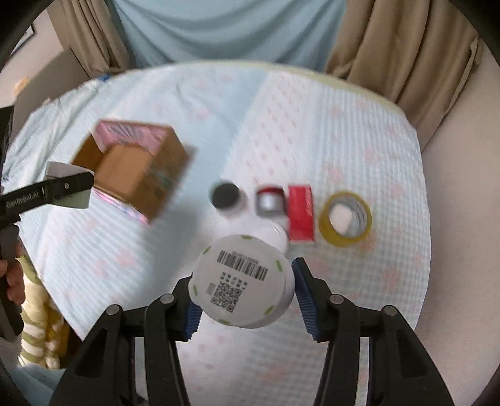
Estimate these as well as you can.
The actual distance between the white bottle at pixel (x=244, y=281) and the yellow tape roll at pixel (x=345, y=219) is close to 29.3 centimetres.
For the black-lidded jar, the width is 6.2 centimetres.
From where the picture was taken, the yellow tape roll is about 31.1 centimetres away.
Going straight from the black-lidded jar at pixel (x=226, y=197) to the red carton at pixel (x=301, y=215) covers 12.8 centimetres.
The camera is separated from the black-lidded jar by 32.2 centimetres.
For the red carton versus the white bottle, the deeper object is the red carton.
